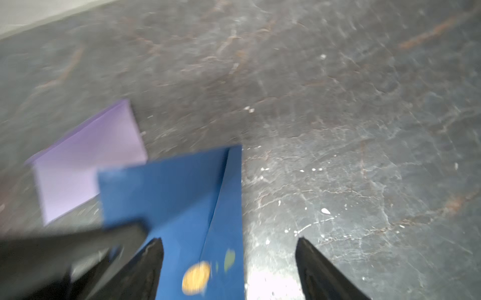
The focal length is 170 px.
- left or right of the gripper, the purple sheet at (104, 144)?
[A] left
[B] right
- A
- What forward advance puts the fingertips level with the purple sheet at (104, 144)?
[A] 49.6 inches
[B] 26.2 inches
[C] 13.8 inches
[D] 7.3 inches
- D
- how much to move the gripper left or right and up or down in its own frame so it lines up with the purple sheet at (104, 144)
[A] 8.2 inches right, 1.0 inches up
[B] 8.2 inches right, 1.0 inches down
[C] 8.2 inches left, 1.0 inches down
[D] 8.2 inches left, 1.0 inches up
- C
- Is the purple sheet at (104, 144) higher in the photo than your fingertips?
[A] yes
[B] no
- A
